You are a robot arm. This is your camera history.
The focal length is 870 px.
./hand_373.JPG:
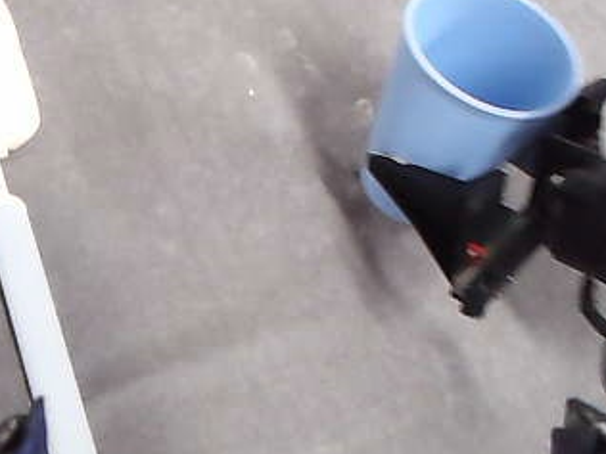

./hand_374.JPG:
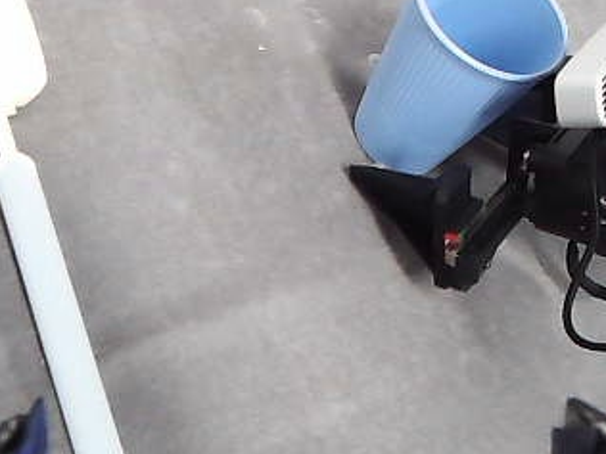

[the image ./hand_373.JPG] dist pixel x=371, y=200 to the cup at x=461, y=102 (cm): 13.9
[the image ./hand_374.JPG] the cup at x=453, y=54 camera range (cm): 39.4
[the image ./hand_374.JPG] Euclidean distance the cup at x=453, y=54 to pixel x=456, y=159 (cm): 12.8
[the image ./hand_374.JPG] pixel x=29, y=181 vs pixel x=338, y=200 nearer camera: pixel x=29, y=181
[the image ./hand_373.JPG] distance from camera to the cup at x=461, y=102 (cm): 37.2
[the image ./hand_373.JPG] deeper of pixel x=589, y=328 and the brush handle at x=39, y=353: pixel x=589, y=328
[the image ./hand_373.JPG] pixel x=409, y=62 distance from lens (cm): 38.7
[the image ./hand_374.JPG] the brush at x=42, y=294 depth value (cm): 36.8
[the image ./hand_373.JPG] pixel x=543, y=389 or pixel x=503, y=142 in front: pixel x=503, y=142
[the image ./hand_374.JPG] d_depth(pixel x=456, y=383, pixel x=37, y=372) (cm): 7.1
